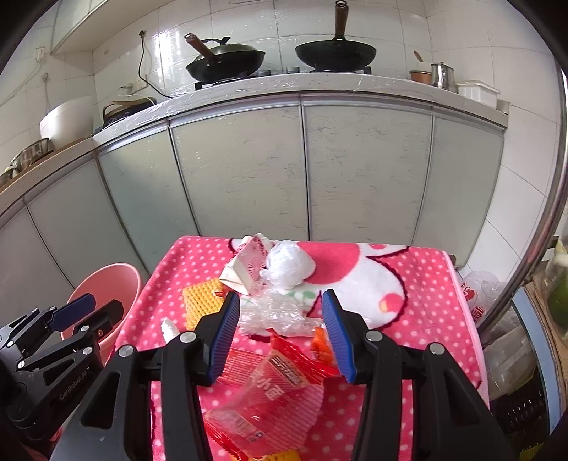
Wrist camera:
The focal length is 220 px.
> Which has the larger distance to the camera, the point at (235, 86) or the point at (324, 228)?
The point at (324, 228)
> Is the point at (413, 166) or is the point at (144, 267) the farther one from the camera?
The point at (144, 267)
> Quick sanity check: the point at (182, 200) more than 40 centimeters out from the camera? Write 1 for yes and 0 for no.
1
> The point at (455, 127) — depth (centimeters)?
Around 44.1 centimeters
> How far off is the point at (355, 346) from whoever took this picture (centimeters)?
Around 7.1 centimeters
